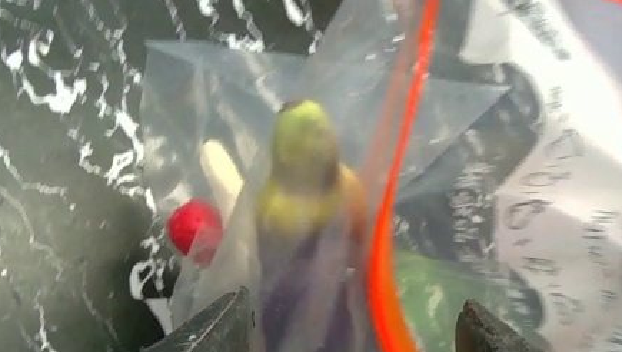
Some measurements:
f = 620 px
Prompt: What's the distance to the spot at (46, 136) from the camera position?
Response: 342 millimeters

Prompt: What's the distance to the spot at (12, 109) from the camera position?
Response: 336 millimeters

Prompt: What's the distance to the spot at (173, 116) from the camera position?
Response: 385 millimeters

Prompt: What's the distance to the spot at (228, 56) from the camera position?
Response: 419 millimeters

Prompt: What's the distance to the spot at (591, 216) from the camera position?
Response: 131 millimeters

